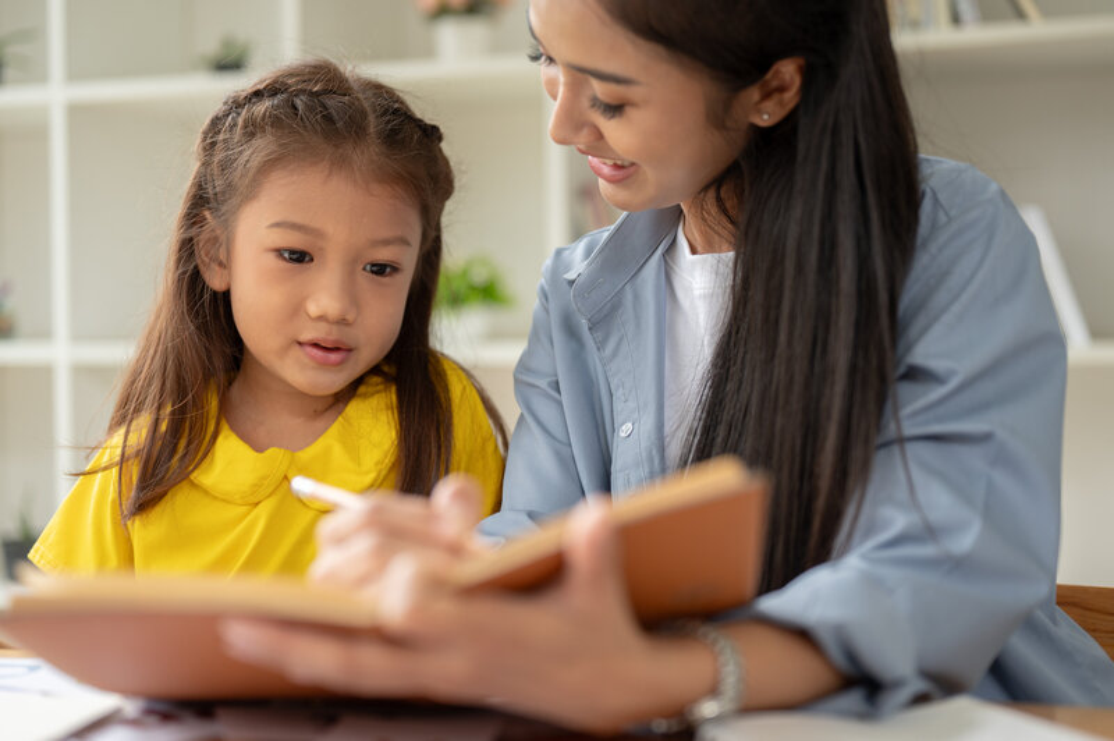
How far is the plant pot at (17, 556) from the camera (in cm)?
243.2
